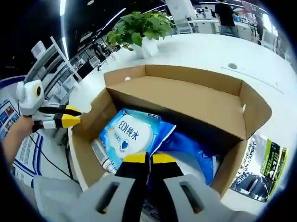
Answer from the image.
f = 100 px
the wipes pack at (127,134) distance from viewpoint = 16.1 centimetres.
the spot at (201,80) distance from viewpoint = 20.2 centimetres.
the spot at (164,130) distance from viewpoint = 12.0 centimetres.
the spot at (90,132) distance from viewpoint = 23.0 centimetres.
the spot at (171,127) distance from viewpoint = 11.8 centimetres.
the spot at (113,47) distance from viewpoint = 463.0 centimetres.
